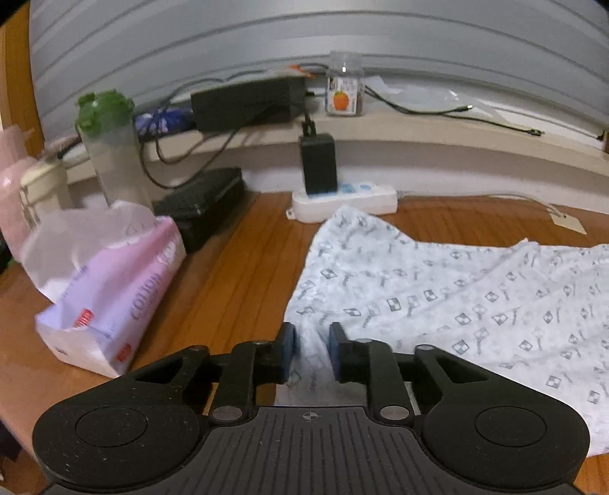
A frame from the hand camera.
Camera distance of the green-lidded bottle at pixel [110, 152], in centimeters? 29.4 cm
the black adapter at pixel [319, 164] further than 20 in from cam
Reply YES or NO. NO
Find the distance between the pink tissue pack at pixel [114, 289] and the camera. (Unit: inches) 7.2 in
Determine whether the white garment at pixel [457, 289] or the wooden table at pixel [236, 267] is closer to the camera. the white garment
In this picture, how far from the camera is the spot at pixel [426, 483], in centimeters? 3.5 cm
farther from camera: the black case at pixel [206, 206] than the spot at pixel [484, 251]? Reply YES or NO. YES
